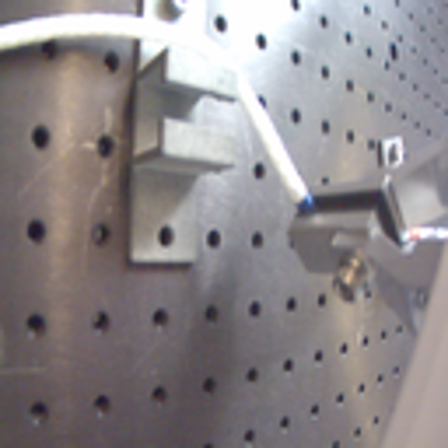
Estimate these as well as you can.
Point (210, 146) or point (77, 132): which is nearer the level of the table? point (77, 132)
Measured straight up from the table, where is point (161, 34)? 1.5 cm
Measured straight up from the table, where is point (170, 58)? 2.8 cm
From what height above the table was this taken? 13.1 cm
